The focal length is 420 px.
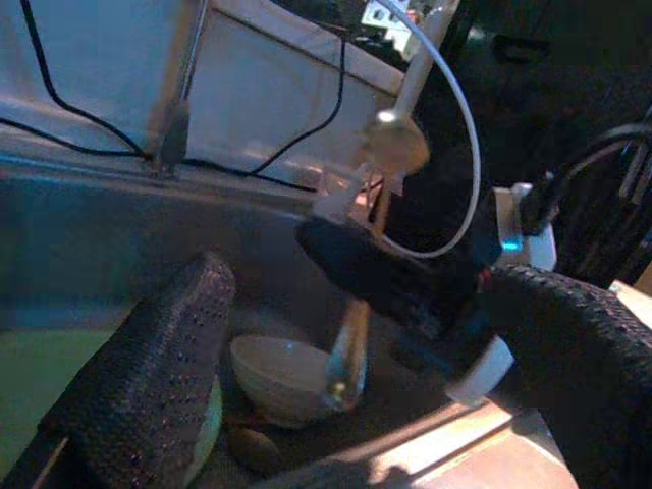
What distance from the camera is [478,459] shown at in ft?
0.806

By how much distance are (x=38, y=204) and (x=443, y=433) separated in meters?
0.393

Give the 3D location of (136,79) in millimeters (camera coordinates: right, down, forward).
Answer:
(-215, -187, 456)

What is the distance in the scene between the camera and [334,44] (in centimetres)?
56.0

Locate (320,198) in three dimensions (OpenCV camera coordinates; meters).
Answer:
(-0.010, -0.065, 0.567)

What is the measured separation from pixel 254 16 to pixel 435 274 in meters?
0.432

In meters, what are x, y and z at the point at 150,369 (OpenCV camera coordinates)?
(-0.028, 0.019, 0.064)

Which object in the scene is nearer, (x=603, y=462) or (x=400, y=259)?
(x=603, y=462)

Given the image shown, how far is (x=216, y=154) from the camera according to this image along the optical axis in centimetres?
56.7

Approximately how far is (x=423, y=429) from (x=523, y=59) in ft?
1.447

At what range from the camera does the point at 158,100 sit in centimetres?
48.0

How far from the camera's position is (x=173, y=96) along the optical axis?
0.451 m

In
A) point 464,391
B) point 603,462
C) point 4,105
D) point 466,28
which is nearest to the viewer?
point 603,462

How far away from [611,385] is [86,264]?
1.542 feet

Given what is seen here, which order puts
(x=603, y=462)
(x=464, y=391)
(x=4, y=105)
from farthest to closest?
1. (x=4, y=105)
2. (x=464, y=391)
3. (x=603, y=462)

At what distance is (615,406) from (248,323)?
51.7 cm

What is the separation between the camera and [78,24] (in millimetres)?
400

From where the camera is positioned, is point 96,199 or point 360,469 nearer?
point 360,469

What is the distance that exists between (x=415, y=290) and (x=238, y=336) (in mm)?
375

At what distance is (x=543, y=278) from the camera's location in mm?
86

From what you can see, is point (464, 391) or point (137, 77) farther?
point (137, 77)

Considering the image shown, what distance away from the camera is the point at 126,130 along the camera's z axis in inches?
18.76

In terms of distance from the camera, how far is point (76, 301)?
43.3 cm
